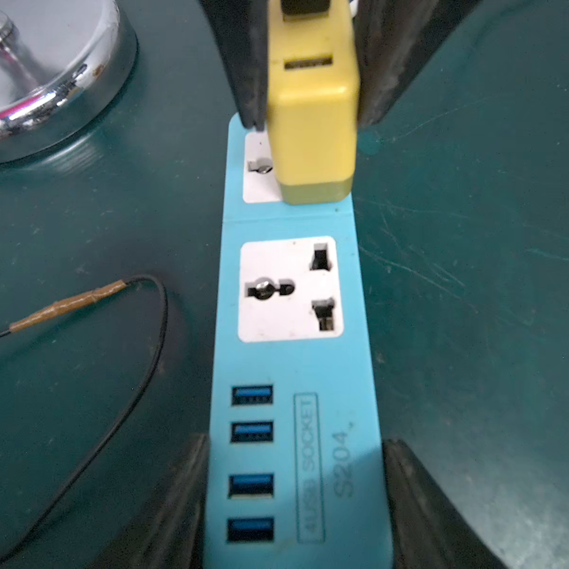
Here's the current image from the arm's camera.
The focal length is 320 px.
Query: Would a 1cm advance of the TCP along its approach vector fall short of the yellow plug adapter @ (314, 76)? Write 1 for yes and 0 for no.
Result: 1
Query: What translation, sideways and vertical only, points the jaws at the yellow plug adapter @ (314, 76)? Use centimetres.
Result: 0.3cm right, 9.4cm up
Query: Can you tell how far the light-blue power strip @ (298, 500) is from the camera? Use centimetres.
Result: approximately 7.4cm
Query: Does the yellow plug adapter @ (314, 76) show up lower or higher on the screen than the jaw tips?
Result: higher
